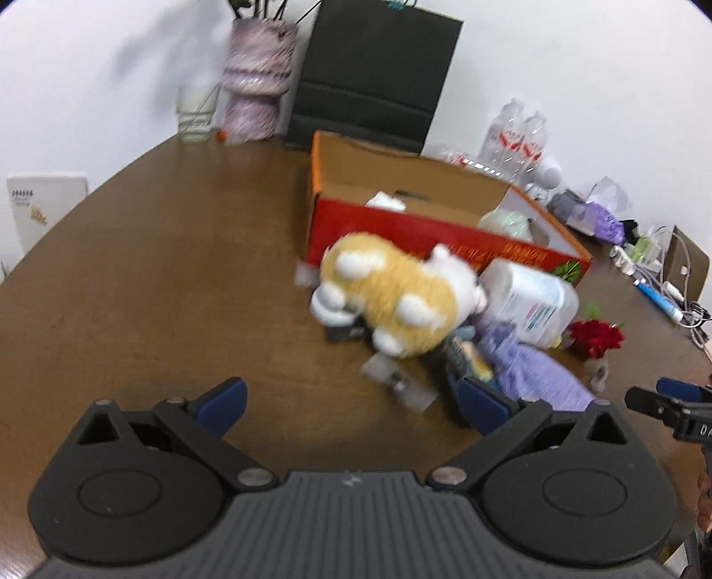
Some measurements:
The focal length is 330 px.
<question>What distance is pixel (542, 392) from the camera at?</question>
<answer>roughly 216 mm</answer>
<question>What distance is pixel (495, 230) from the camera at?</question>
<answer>roughly 391 mm</answer>
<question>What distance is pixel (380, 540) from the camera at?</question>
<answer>roughly 43 mm</answer>
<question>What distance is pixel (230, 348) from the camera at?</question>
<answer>roughly 214 mm</answer>
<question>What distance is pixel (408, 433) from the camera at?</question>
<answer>roughly 196 mm</answer>
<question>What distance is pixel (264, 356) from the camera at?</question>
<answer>roughly 216 mm</answer>
